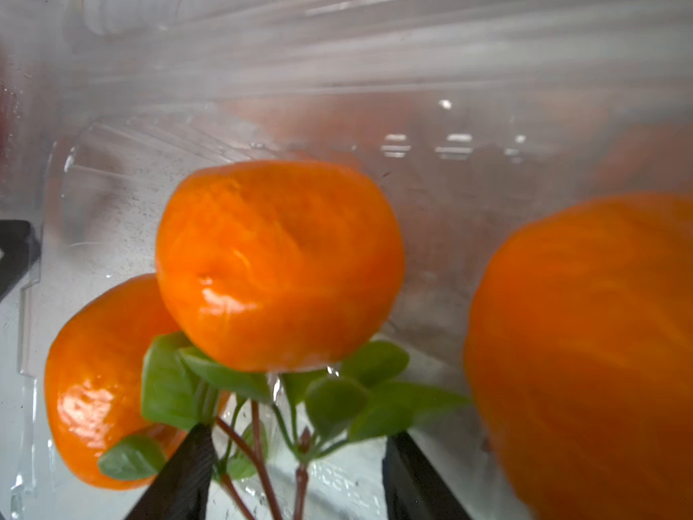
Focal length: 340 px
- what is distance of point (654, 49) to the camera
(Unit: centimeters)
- The camera is 8.7 centimeters from point (654, 49).
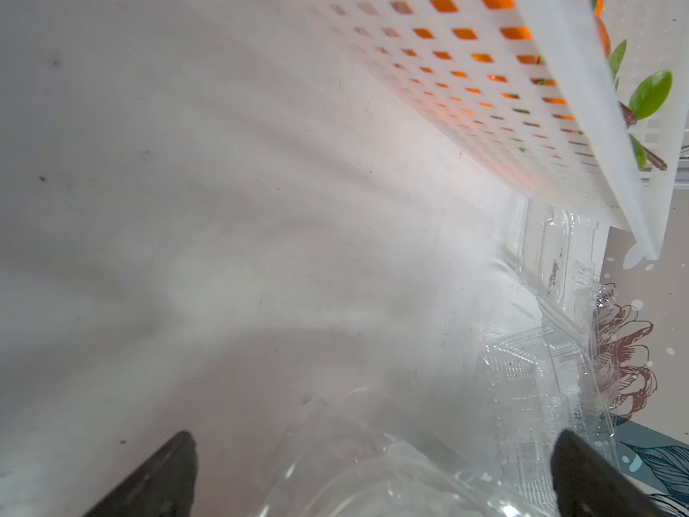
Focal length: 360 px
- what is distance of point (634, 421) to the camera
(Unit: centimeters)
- The camera is 59.4 centimeters from point (634, 421).
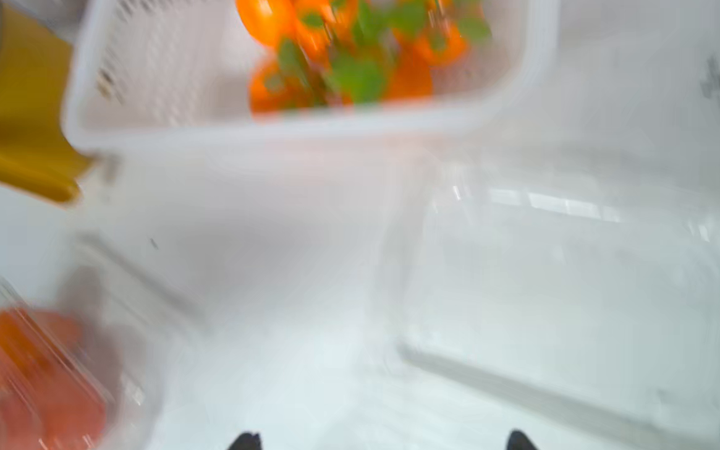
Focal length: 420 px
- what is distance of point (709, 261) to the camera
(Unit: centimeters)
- The camera is 22.3 centimeters from point (709, 261).
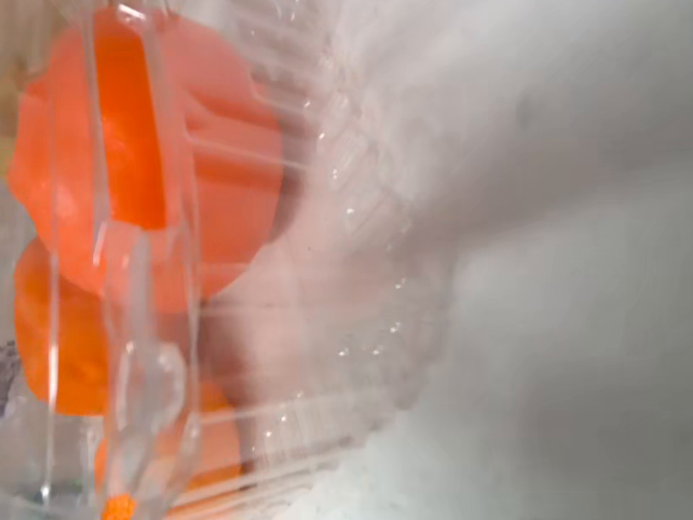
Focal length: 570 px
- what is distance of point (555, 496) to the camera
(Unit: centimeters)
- The camera is 9.4 centimeters from point (555, 496).
